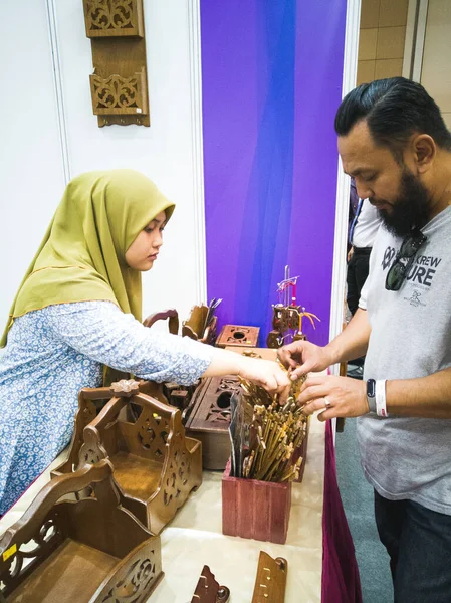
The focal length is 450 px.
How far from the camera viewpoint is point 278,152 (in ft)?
6.98

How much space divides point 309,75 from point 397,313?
1437mm

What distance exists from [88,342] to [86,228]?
0.32 meters

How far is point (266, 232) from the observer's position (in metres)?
2.23

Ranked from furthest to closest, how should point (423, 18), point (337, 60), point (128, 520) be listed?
point (423, 18) → point (337, 60) → point (128, 520)

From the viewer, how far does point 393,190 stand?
98 cm

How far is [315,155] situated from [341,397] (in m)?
1.42

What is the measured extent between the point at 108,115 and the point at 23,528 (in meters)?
1.99

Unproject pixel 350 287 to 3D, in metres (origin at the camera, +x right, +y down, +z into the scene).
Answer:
(0.90, -0.10, 3.27)

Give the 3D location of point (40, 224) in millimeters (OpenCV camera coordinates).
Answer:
(-1013, -421, 2475)

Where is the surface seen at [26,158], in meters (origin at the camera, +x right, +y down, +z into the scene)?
(-1.05, -0.76, 2.38)

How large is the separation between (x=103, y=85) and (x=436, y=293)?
1.86 meters

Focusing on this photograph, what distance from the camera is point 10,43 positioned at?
223 centimetres

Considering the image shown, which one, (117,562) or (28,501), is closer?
(117,562)

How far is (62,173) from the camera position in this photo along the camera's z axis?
237 centimetres

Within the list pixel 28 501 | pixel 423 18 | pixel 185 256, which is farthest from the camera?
pixel 423 18

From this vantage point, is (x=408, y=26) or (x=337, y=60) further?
(x=408, y=26)

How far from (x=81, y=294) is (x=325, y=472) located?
835mm

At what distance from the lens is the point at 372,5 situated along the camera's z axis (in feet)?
12.9

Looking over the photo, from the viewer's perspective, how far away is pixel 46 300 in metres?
1.15

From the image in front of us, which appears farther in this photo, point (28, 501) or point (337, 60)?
point (337, 60)

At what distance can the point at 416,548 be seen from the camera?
40.4 inches

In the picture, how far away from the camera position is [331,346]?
1.37 m
